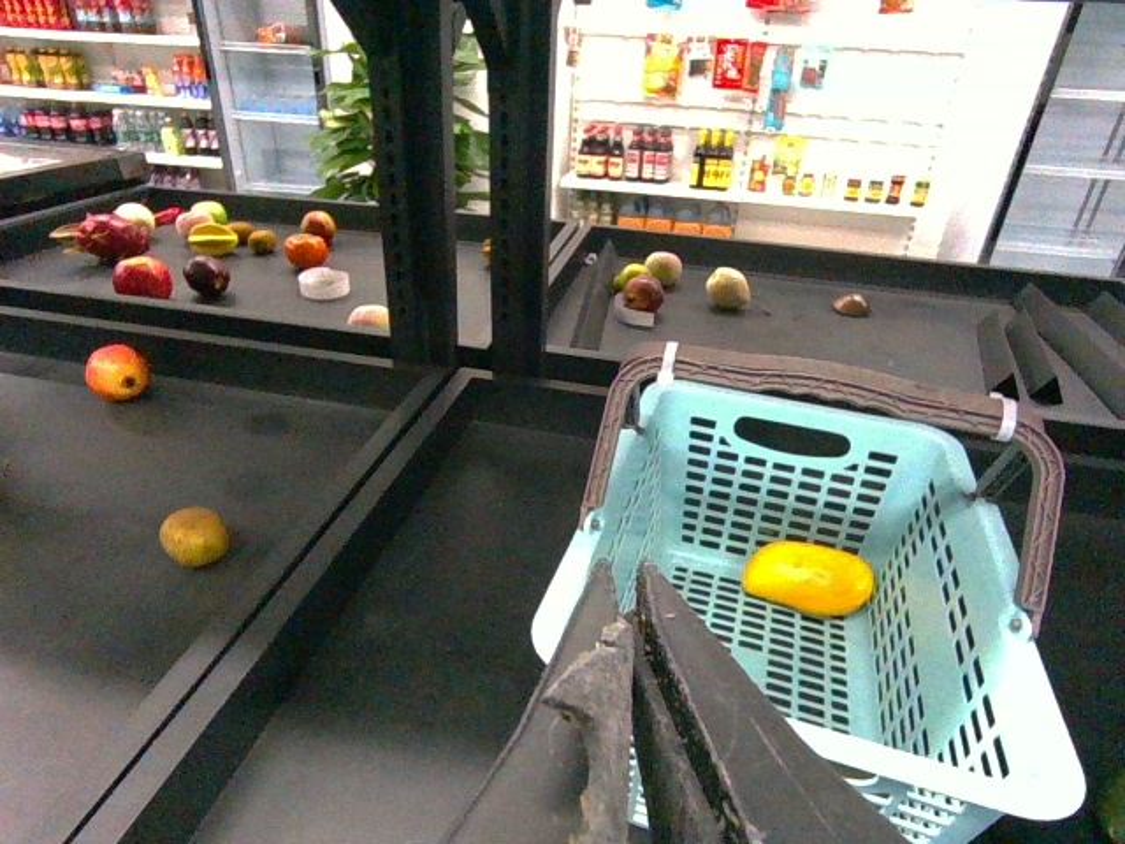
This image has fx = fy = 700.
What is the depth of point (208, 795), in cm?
48.5
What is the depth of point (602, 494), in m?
0.473
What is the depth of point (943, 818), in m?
0.366
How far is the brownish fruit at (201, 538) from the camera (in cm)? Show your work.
Real size ≈ 6.5 cm
Endpoints: (159, 538), (229, 538)
Size in the image = 229 - 159 = 70 px
Distance from the camera = focal length · real size / size in the image = 700 · 6.5 / 70 = 65.0 cm
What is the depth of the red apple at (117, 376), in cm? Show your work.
Real size ≈ 8.2 cm
Endpoints: (117, 343), (117, 401)
Size in the image = 401 - 343 = 58 px
Distance from the camera = focal length · real size / size in the image = 700 · 8.2 / 58 = 99.0 cm
